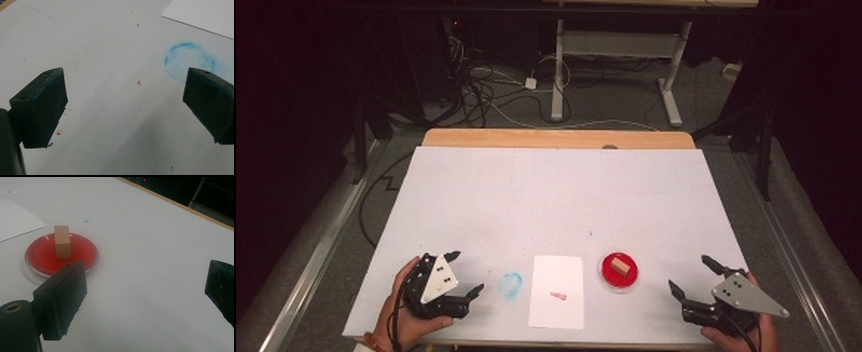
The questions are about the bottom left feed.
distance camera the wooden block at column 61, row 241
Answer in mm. It's about 163 mm away.
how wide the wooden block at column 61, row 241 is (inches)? That'd be about 0.5 in.
